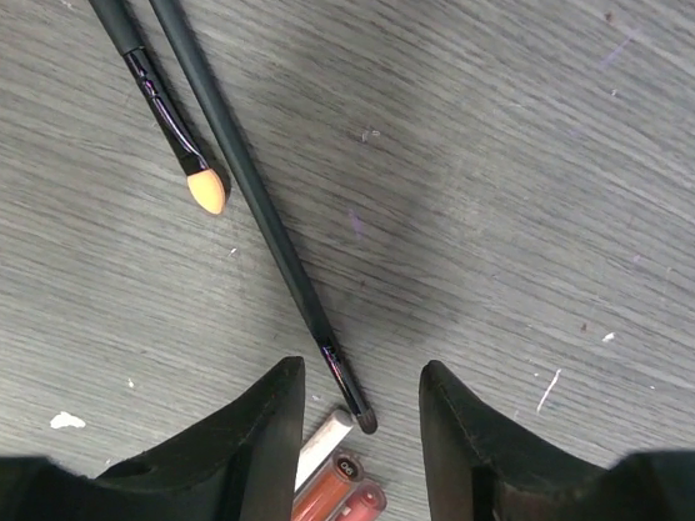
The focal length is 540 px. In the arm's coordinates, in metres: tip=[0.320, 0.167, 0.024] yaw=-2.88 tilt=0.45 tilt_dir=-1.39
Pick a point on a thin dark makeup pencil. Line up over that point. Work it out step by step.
Thin dark makeup pencil: at (326, 340)
Spot straight below the gripper: (357, 346)
Error right in the image ≈ -0.009 m
Error up in the image ≈ 0.002 m
Image right, in the arm's axes = (cos(yaw), sin(yaw)) = (cos(-2.88), sin(-2.88)) = (-0.966, -0.259)
Image up, in the arm's axes = (-sin(yaw), cos(yaw)) = (0.259, -0.966)
Move = error right × image right + error up × image up = -0.009 × (-0.966, -0.259) + 0.002 × (0.259, -0.966) = (0.009, 0.000) m
Target = tip + move = (0.320, 0.167) + (0.009, 0.000) = (0.329, 0.167) m
Length of the move = √(0.009² + 0.000²) = 0.009 m
Lined up before moving (within 0.02 m)? 0.009 < 0.02, so yes
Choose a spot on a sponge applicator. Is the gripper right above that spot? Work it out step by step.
Sponge applicator: at (205, 184)
Spot straight below the gripper: (357, 346)
Error right in the image ≈ -0.038 m
Error up in the image ≈ 0.049 m
Image right, in the arm's axes = (cos(yaw), sin(yaw)) = (cos(-2.88), sin(-2.88)) = (-0.966, -0.259)
Image up, in the arm's axes = (-sin(yaw), cos(yaw)) = (0.259, -0.966)
Move = error right × image right + error up × image up = -0.038 × (-0.966, -0.259) + 0.049 × (0.259, -0.966) = (0.049, -0.037) m
Target = tip + move = (0.320, 0.167) + (0.049, -0.037) = (0.369, 0.130) m
Length of the move = √(0.049² + (-0.037)²) = 0.061 m
Lined up (within 0.02 m)? 0.061 ≥ 0.02, so no
